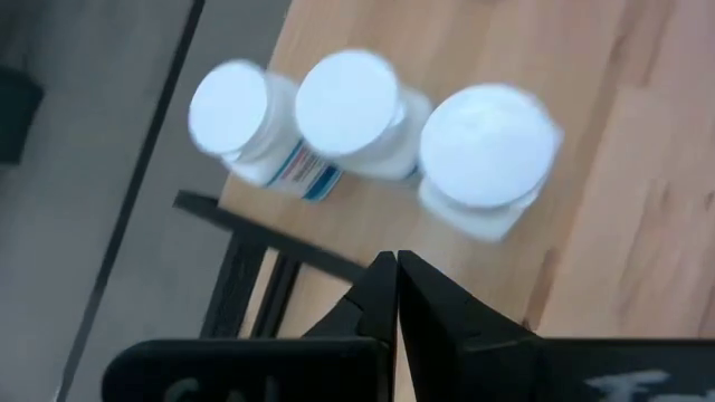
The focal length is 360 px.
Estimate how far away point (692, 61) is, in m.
0.282
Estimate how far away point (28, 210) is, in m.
1.855
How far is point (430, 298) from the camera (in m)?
0.073
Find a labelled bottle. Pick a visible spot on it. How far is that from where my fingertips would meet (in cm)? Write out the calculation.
Where the fingertips would meet: pixel (394, 268), depth: about 11.0 cm
Labelled bottle: pixel (361, 113), depth: about 12.5 cm
Forward = object depth - fingertip depth = 12.5 - 11.0 = 1.5 cm
Right of the fingertips: about -1.0 cm
Down from the fingertips: about -5.1 cm
Total distance = sqrt(forward^2 + right^2 + down^2) = sqrt(1.5^2 + (-1.0)^2 + (-5.1)^2) = 5.4 cm
